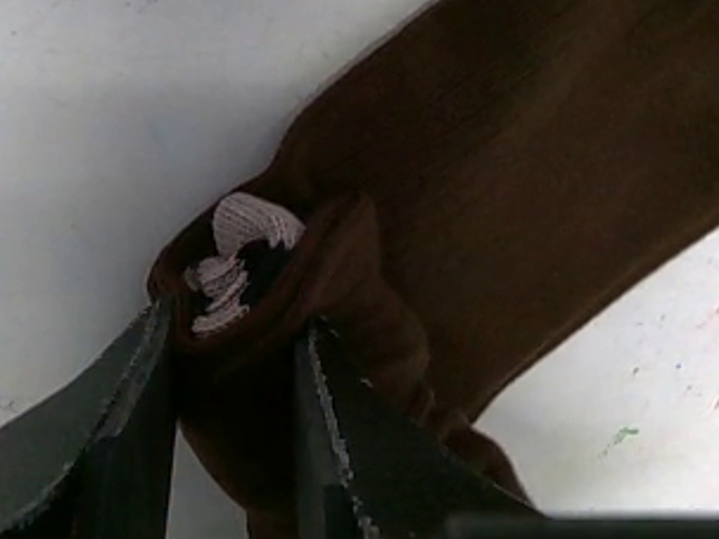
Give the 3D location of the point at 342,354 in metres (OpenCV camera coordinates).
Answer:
(-0.002, 0.011, 0.120)

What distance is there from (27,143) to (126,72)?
1.9 cm

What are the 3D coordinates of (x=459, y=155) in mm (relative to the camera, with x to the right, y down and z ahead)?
(17, -20, 165)

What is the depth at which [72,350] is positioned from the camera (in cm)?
15.7

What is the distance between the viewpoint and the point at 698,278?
21.8 centimetres

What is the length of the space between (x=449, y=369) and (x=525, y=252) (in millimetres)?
27

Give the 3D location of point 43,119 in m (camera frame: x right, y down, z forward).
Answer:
(-0.049, -0.023, 0.138)

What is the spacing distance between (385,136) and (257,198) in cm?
2.5

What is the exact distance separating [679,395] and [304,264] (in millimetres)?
125

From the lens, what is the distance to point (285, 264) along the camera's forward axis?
5.87 inches

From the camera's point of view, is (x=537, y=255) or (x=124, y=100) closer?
(x=124, y=100)

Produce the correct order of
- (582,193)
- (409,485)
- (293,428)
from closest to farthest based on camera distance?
(409,485), (293,428), (582,193)

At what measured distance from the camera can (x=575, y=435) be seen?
22.3 centimetres

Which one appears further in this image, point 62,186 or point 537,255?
point 537,255

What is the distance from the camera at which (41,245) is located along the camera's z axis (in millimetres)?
147

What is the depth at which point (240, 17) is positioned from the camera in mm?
145

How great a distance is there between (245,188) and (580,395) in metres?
0.102

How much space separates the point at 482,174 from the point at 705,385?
10.2cm

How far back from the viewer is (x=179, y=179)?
0.152 meters

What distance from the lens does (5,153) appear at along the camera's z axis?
138 millimetres

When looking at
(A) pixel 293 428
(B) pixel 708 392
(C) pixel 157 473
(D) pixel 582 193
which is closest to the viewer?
(C) pixel 157 473

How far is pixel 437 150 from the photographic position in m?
0.163

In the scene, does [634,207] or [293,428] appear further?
[634,207]
